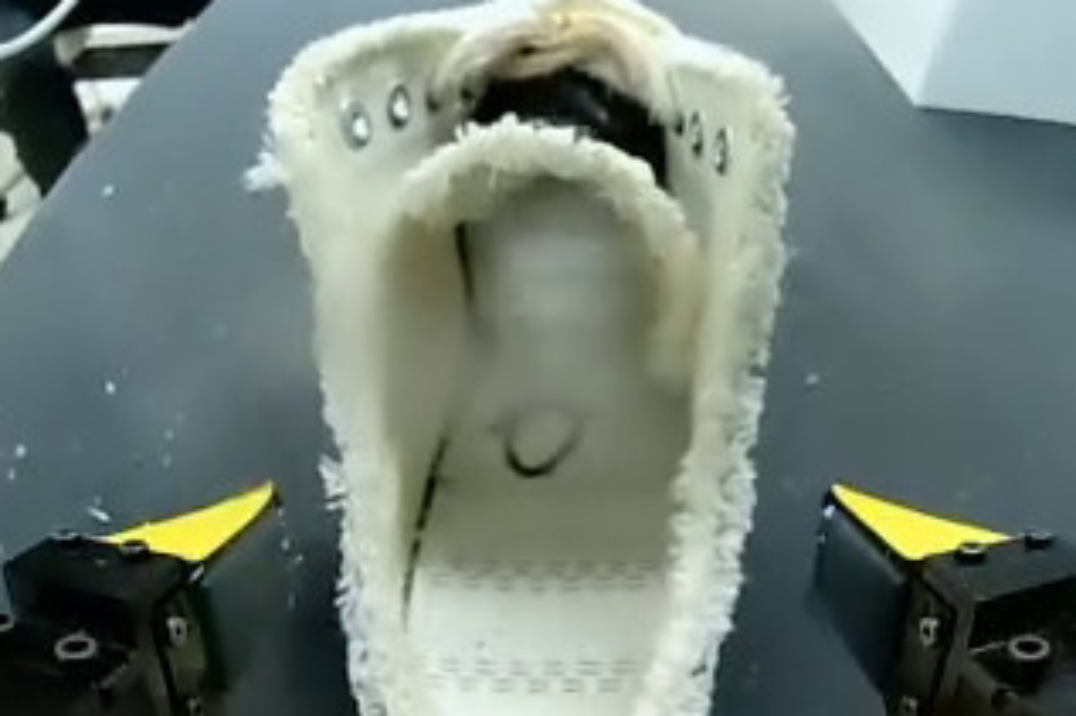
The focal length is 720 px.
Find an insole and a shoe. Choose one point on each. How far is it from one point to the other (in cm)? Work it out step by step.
Insole: pixel (538, 598), depth ≈ 14.4 cm
Shoe: pixel (524, 378), depth ≈ 19.2 cm
Gap across the image ≈ 4.2 cm
Depth gap = 19.2 − 14.4 = 4.8 cm
Straight-line distance = √(gap across the image² + depth gap²) = √(4.2² + 4.8²) = 6.4 cm
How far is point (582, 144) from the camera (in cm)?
12.9
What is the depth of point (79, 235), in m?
0.232
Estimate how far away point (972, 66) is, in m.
0.317
